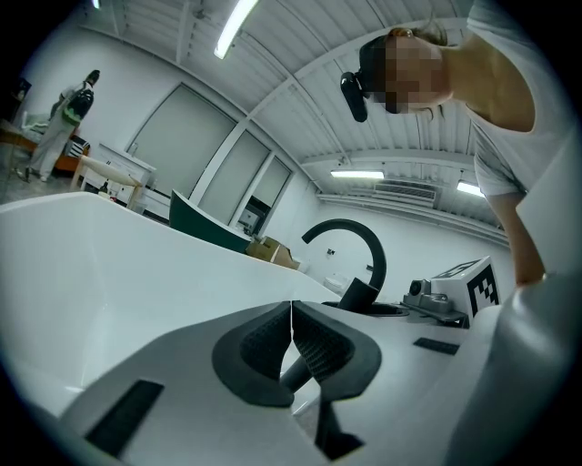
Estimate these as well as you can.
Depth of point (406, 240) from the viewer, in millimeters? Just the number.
2515
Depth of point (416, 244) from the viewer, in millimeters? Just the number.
2358
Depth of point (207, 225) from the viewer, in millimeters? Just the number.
1411
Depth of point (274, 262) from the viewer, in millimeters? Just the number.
2440
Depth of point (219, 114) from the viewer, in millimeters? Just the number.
2157
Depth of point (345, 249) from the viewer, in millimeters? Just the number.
3453
